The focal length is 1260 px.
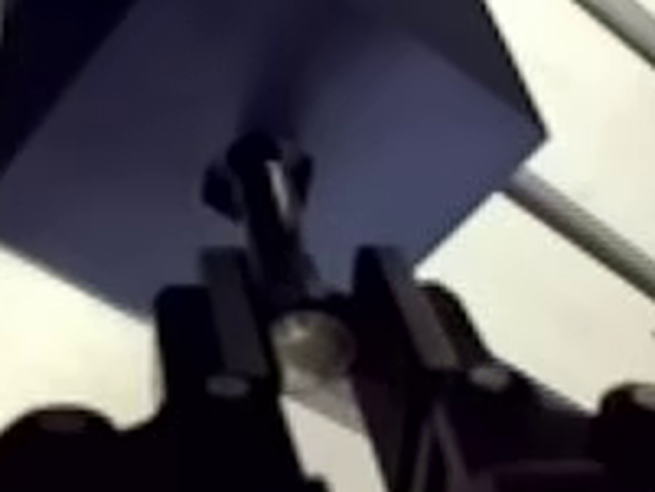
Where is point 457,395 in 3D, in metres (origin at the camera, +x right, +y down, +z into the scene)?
(0.015, 0.017, 0.140)

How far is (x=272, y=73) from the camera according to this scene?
0.665 feet

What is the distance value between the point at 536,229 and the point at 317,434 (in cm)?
8.3

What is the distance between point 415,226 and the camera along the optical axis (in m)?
0.226

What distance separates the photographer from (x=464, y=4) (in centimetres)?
24.0

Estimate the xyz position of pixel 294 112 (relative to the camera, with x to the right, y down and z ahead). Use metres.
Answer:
(-0.005, -0.022, 0.208)

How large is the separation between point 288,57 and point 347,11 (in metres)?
0.012

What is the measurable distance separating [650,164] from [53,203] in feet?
0.542

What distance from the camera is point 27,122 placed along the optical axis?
0.209 meters

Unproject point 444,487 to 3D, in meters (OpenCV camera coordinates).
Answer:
(0.014, 0.027, 0.139)

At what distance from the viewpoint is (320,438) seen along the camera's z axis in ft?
1.139

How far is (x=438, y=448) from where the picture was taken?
0.140 metres

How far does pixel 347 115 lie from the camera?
21.0 cm

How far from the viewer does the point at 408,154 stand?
0.711ft

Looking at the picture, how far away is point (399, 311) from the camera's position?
0.160m
